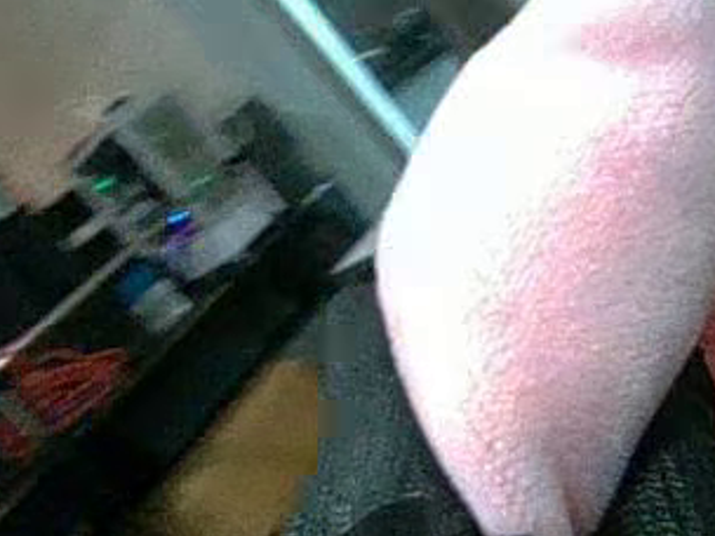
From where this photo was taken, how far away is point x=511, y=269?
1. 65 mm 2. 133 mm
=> 1. 65 mm
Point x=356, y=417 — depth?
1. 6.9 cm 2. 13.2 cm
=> 1. 6.9 cm
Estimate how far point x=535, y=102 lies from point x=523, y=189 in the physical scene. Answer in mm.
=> 7 mm
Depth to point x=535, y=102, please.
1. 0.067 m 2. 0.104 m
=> 1. 0.067 m
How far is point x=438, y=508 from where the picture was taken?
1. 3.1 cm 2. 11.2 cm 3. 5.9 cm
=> 3. 5.9 cm
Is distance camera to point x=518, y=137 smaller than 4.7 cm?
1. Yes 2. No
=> 2. No
